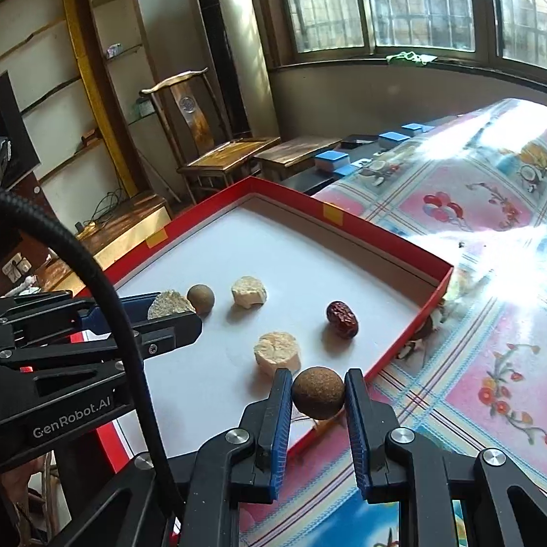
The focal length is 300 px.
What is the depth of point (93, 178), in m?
1.420
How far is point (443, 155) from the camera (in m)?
0.323
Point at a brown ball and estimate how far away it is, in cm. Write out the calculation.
Location: (318, 392)
Endpoints: (307, 416), (330, 369)
Apparent span = √((330 − 307)² + (416 − 369)²) = 52 px
Real span ≈ 2.1 cm
Distance = focal length × real span ÷ apparent span = 300 × 2.1 ÷ 52 = 12.1 cm
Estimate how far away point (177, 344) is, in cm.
14.9
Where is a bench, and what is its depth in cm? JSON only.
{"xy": [300, 153], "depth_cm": 124.2}
